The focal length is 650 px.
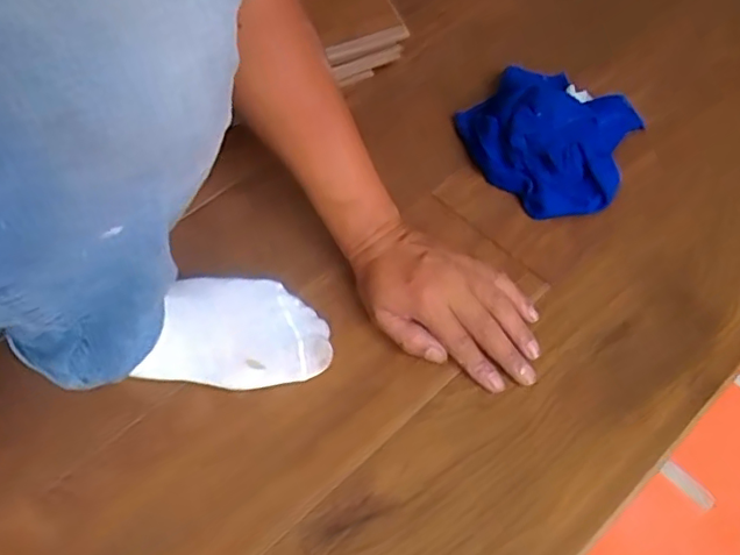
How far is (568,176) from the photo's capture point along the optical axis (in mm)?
568

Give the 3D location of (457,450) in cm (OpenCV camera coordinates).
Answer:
(6.8, 13.0, 48.8)

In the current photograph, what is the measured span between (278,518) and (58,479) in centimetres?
17.7

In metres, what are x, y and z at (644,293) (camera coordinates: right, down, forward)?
(0.232, 0.014, 0.529)

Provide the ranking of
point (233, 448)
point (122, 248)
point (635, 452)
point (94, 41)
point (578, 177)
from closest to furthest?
1. point (94, 41)
2. point (122, 248)
3. point (635, 452)
4. point (233, 448)
5. point (578, 177)

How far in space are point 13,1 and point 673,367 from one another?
0.478 m

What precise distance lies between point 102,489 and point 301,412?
0.510 ft

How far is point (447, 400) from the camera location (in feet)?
1.665

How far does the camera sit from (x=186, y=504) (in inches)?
19.61

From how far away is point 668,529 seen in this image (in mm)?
445

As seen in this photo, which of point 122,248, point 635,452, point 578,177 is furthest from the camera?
point 578,177

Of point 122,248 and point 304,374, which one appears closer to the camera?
point 122,248

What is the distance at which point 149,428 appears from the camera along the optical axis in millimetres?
537

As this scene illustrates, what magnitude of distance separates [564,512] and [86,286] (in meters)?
0.344

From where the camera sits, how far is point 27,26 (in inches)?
6.24

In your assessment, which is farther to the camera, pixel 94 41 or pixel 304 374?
pixel 304 374

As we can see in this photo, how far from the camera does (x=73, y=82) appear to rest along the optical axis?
0.173 metres

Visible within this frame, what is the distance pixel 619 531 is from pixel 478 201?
0.303m

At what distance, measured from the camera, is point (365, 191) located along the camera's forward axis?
527 mm

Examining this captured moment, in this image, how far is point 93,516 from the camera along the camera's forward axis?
50.5 centimetres

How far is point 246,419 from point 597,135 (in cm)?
39.6

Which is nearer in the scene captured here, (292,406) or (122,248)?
(122,248)

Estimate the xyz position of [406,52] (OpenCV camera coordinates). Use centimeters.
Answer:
(4.2, -24.6, 70.5)
